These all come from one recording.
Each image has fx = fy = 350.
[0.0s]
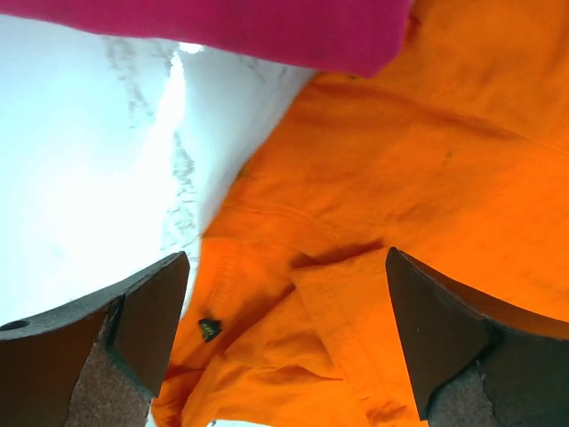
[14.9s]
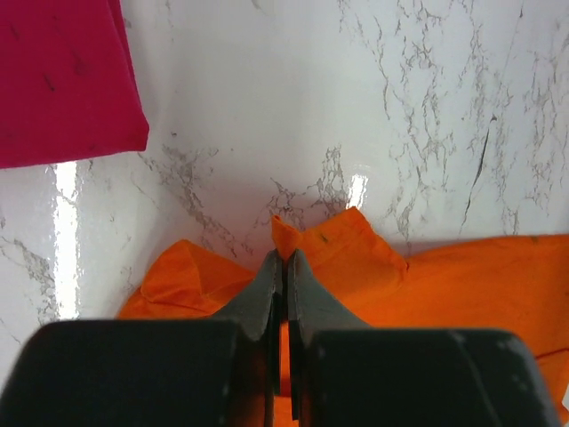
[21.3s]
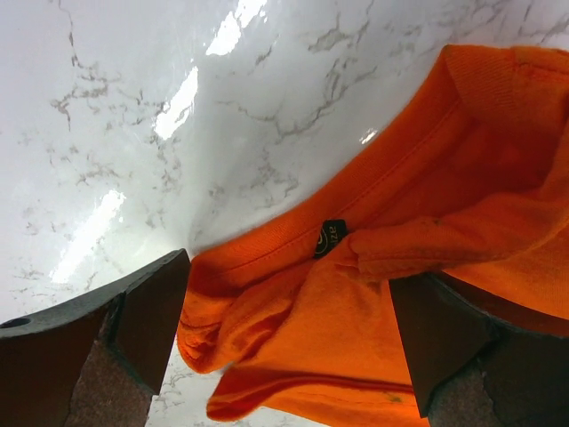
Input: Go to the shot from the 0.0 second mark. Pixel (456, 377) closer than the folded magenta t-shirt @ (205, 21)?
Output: Yep.
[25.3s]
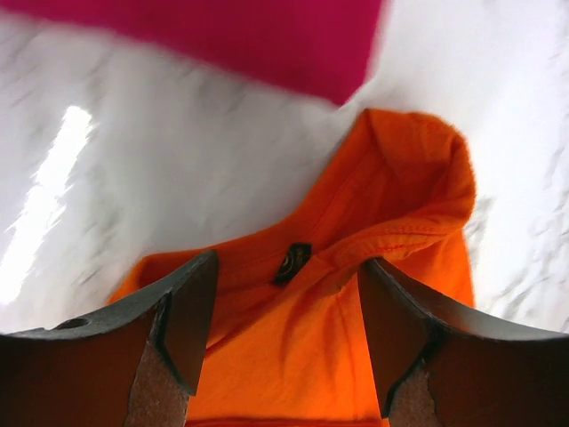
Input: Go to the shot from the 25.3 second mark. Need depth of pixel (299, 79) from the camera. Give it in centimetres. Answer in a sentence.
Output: The image puts pixel (299, 79) at a depth of 11.3 centimeters.
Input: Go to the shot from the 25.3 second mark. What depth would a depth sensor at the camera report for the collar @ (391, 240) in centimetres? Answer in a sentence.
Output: Seen from the camera, the collar @ (391, 240) lies at a depth of 14.0 centimeters.
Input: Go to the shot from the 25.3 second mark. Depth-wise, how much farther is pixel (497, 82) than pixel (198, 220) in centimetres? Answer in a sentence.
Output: Measured from the camera, pixel (497, 82) sits behind pixel (198, 220) by 3.2 centimeters.
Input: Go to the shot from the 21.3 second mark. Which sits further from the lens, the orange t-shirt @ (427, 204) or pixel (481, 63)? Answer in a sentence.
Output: Out of pixel (481, 63) and the orange t-shirt @ (427, 204), the one further from the camera is the orange t-shirt @ (427, 204).
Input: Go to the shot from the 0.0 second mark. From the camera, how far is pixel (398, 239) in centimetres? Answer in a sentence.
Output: The camera is separated from pixel (398, 239) by 20.0 centimeters.
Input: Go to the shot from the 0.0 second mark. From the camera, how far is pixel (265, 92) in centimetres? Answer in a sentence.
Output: Relative to the camera, pixel (265, 92) sits at a depth of 15.9 centimeters.
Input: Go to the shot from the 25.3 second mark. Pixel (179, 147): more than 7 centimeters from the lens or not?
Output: Yep.
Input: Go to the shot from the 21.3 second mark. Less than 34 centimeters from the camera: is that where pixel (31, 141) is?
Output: Yep.
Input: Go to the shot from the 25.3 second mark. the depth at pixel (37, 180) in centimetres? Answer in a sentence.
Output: The camera sees pixel (37, 180) at a depth of 12.3 centimeters.
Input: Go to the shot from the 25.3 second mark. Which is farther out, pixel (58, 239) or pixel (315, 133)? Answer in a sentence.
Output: Between pixel (58, 239) and pixel (315, 133), the more distant from the lens is pixel (315, 133).
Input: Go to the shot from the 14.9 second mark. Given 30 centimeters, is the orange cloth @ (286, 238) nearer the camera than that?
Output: Yep.
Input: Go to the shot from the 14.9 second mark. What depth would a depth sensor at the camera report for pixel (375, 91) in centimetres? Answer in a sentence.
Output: Seen from the camera, pixel (375, 91) lies at a depth of 24.9 centimeters.
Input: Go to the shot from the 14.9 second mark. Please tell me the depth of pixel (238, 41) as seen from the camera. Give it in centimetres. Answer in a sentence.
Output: In camera coordinates, pixel (238, 41) has a depth of 20.5 centimeters.
